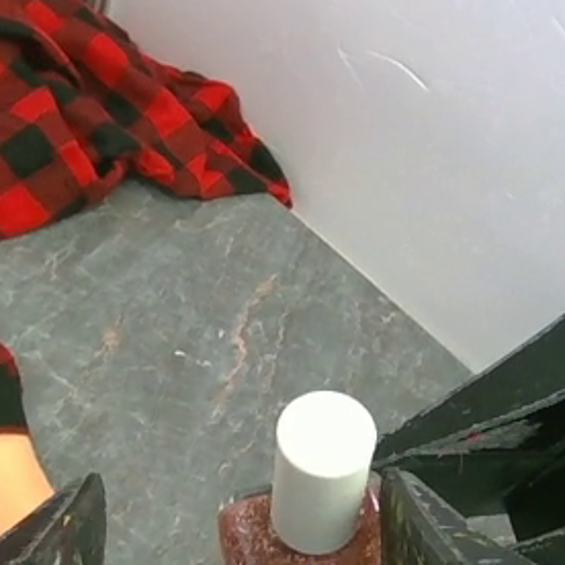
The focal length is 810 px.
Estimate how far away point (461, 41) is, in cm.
67.9
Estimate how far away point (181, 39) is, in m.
0.86
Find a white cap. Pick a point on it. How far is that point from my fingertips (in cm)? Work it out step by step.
Where the fingertips would meet: pixel (244, 494), depth ≈ 14.9 cm
White cap: pixel (326, 426), depth ≈ 12.5 cm
Forward = object depth − fingertip depth = 12.5 − 14.9 = -2.4 cm
Right of the fingertips ≈ 1.3 cm
Down from the fingertips ≈ -1.3 cm
Straight-line distance = √(forward² + right² + down²) = √((-2.4)² + 1.3² + (-1.3)²) = 3.0 cm
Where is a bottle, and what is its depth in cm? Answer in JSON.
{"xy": [297, 539], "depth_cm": 14.3}
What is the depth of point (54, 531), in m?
0.11
